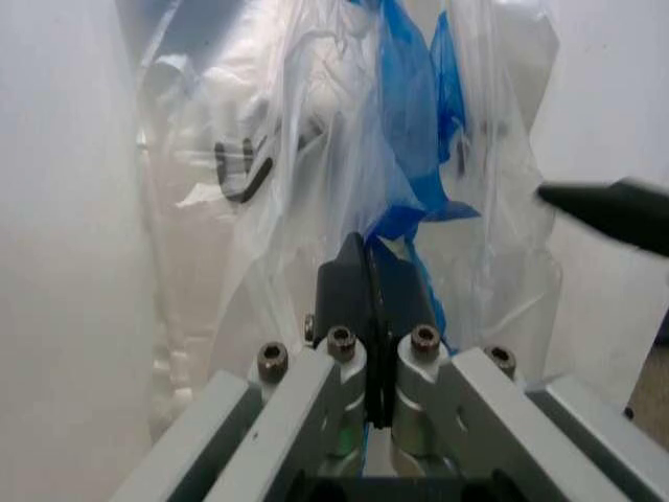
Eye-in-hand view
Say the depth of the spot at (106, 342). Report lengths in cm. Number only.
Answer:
27.5
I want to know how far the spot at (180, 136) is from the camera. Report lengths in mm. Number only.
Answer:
211
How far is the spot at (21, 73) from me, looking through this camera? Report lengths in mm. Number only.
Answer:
202
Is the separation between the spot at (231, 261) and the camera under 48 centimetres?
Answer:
yes
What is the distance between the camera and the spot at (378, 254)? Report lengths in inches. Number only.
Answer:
5.0
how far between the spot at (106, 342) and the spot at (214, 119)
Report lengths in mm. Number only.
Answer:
176
